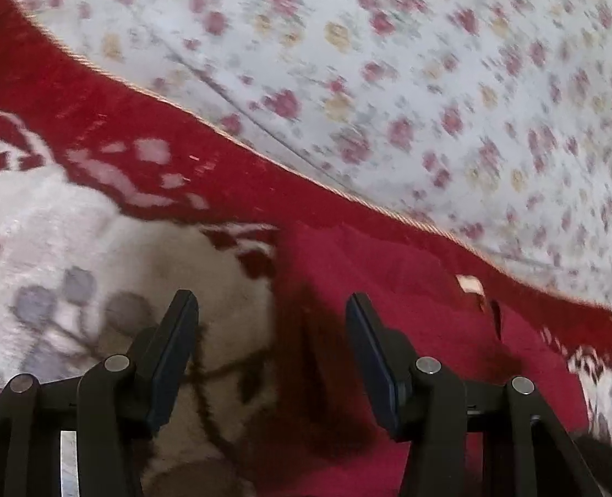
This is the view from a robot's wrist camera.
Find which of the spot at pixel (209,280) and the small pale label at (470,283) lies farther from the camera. The small pale label at (470,283) is further away.
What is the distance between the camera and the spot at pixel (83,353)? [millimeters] The depth is 129 millimeters.
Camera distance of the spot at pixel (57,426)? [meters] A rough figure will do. It's about 0.06 meters away.
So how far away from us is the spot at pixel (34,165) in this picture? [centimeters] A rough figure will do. 17 centimeters.
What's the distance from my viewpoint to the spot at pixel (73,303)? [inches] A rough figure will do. That's 5 inches.
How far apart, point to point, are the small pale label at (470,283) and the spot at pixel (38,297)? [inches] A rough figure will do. Roughly 13 inches in a straight line.
